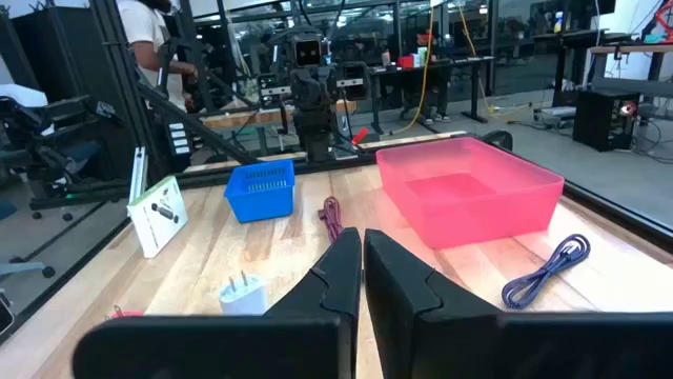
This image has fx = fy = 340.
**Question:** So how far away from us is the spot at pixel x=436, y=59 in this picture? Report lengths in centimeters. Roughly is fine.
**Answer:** About 439 centimeters from the camera.

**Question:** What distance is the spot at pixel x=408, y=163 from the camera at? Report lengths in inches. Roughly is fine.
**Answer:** Estimated at 25 inches.

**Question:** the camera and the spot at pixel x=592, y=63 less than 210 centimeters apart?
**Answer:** no

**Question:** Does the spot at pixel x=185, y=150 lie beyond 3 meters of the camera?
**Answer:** no

